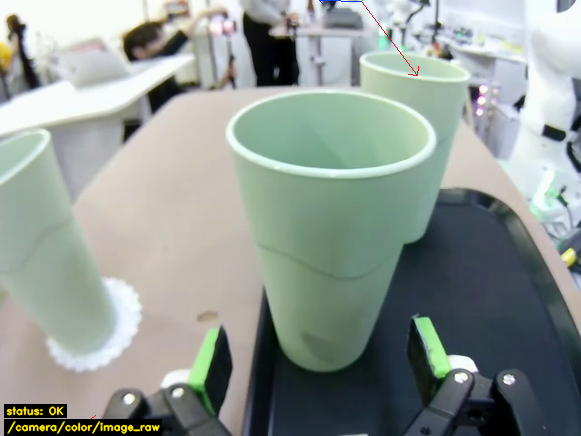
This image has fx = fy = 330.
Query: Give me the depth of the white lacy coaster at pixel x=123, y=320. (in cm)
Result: about 25 cm
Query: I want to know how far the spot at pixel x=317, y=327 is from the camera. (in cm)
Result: about 17 cm
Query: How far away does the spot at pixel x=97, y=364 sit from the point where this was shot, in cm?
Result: about 21 cm
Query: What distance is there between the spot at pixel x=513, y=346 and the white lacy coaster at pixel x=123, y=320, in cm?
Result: about 32 cm
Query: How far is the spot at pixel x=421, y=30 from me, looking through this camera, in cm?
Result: about 214 cm
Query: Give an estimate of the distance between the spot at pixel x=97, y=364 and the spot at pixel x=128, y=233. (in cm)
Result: about 16 cm
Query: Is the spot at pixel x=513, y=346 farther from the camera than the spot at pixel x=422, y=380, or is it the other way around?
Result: the spot at pixel x=513, y=346
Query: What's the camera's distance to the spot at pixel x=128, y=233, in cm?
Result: about 33 cm
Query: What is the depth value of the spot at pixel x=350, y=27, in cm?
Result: about 170 cm
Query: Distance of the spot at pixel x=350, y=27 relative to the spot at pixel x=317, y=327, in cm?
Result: about 203 cm
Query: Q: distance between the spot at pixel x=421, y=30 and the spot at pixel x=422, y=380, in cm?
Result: about 281 cm
